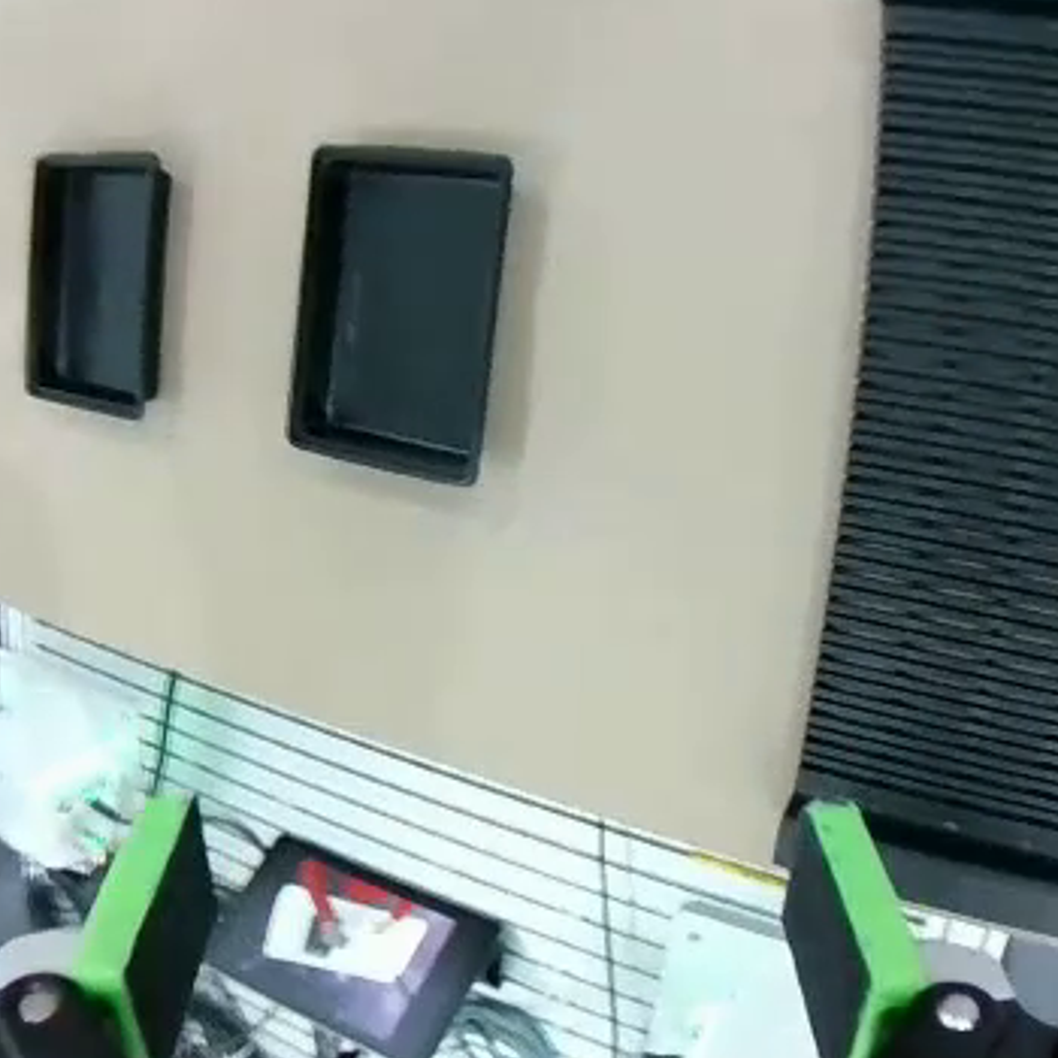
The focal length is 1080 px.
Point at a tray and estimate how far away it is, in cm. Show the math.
Position in the image: (406, 225)
Endpoints: (383, 467), (415, 148)
Span in pixels = √((415 − 383)² + (467 − 148)²) = 321 px
Physical span ≈ 19.1 cm
Distance from the camera = focal length × physical span ÷ span in pixels = 1080 × 19.1 ÷ 321 = 64.3 cm
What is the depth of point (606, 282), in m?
0.588
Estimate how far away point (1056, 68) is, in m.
0.428
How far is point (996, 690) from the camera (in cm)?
50.0
